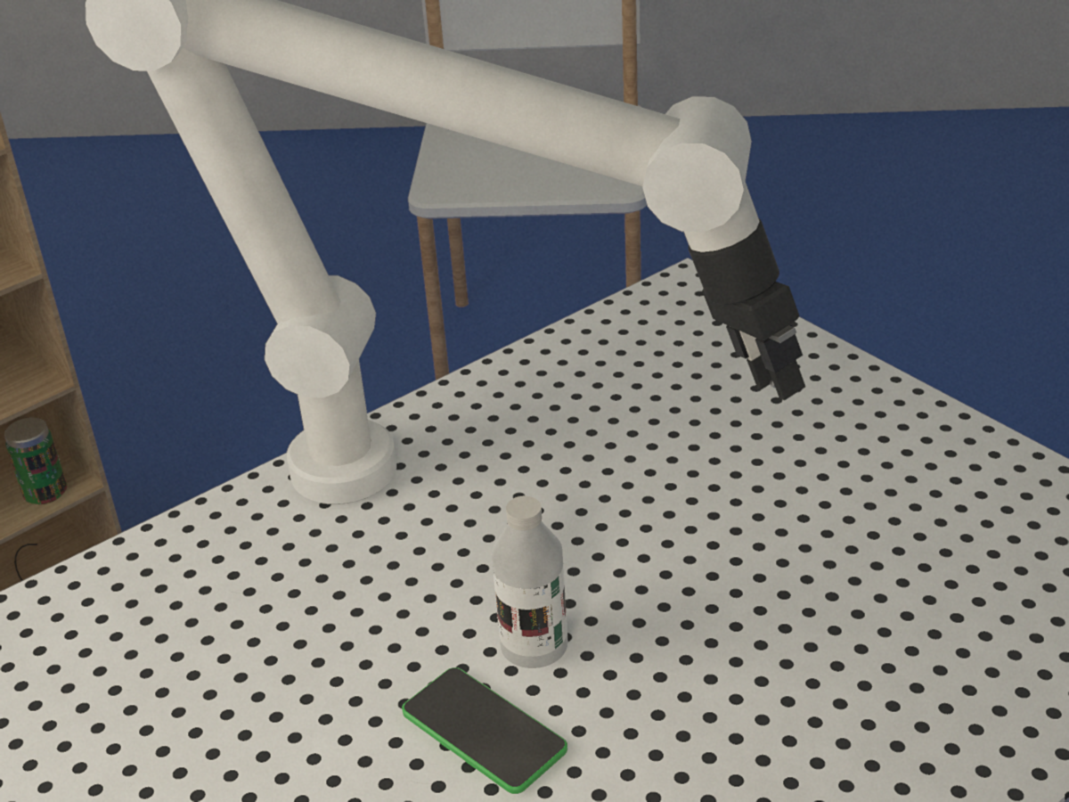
[INFO] est. distance the phone seen at (485, 730) to the surface at (297, 482): 0.4 m
[INFO] camera-to-bottle seen at (529, 587) distance: 1.3 m
[INFO] depth offset the surface at (526, 194) relative to the phone seen at (485, 730): 1.4 m
[INFO] nearer item, the surface at (981, 748) vs the surface at (342, 480): the surface at (981, 748)
[INFO] the surface at (330, 374) or the surface at (171, 336) in front: the surface at (330, 374)
[INFO] the surface at (781, 287) observed depth: 1.3 m
[INFO] depth to the surface at (297, 482): 1.5 m
